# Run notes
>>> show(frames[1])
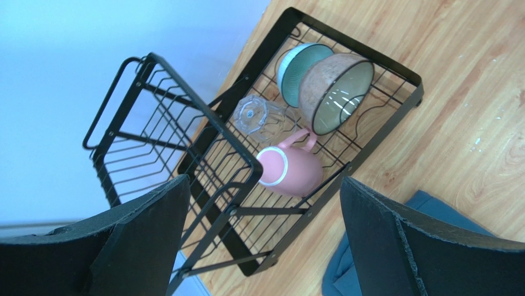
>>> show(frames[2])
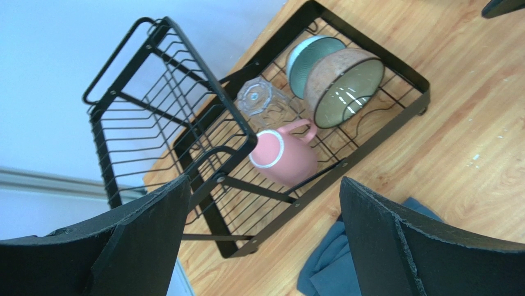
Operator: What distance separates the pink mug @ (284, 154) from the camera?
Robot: around 36.8 centimeters
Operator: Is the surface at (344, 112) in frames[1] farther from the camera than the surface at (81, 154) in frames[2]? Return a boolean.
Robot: false
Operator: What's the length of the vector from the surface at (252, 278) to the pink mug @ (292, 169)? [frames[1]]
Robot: around 27.4 centimeters
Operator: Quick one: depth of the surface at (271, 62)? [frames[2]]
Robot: around 54.9 centimeters
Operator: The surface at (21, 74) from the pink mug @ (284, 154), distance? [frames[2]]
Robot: around 43.7 centimeters
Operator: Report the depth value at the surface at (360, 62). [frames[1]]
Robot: around 34.8 centimeters
